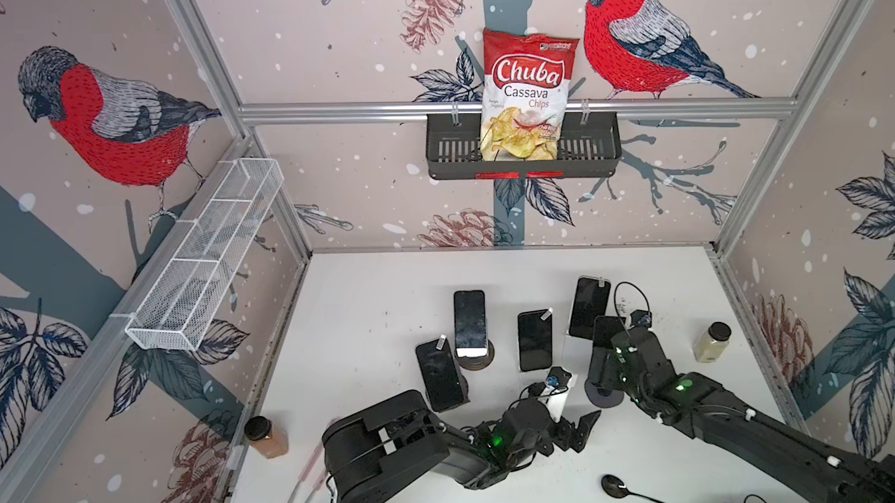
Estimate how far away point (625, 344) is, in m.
0.663
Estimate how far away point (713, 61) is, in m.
0.900
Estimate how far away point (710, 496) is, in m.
0.816
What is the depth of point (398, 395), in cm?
53.1
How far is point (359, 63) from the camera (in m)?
0.909
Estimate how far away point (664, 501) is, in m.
0.807
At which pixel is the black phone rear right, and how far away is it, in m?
(585, 312), 0.976 m
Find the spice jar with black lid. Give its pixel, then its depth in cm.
(713, 342), 93.7 cm
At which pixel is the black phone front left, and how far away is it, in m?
(441, 379), 0.901 m
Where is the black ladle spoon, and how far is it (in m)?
(613, 486), 0.810 m
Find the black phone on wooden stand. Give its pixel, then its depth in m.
(470, 306), 0.961 m
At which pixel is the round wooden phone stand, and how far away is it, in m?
(473, 359), 0.958 m
